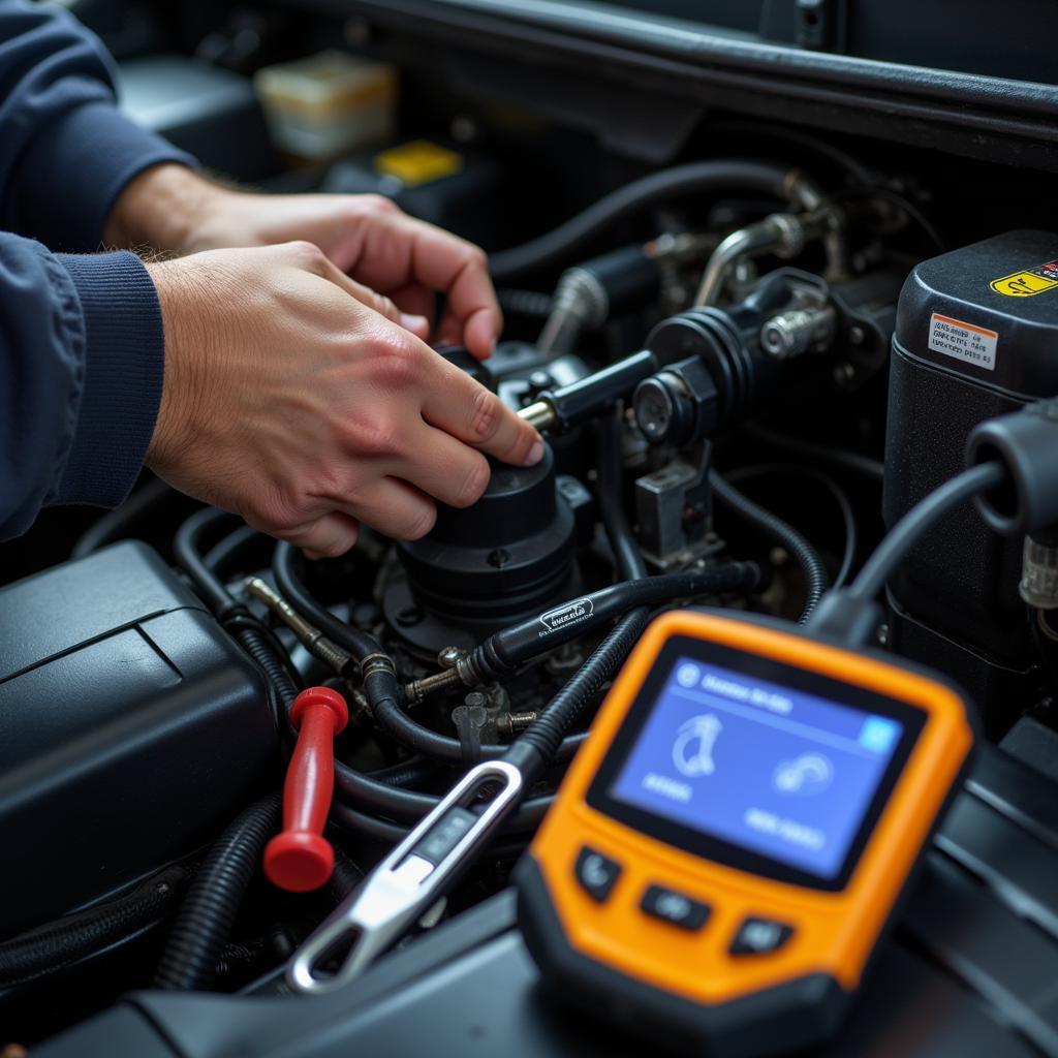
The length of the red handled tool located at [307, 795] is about 8 cm.
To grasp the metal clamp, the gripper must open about 2 cm.
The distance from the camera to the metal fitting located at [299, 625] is 85 cm.
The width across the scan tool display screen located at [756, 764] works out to 9 cm.
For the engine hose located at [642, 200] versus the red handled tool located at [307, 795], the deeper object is the engine hose.
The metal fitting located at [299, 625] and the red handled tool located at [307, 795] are 14 cm apart.
